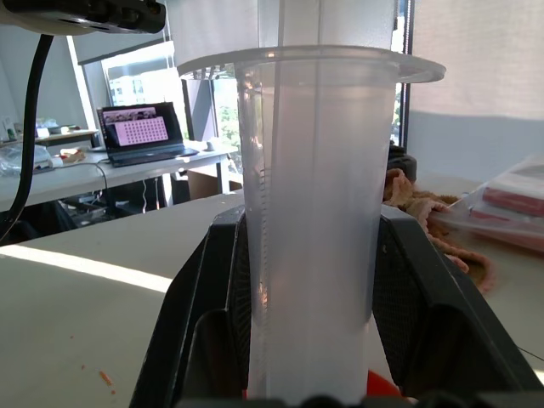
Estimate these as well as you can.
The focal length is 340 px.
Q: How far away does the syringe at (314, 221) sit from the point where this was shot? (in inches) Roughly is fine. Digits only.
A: 3
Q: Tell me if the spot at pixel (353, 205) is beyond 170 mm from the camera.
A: No.
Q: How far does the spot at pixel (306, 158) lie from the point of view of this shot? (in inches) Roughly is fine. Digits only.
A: 3
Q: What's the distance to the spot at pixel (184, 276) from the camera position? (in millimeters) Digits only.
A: 66
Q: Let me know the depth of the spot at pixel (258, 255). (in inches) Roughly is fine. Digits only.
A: 3
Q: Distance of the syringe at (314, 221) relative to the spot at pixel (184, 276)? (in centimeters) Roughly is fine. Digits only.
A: 3
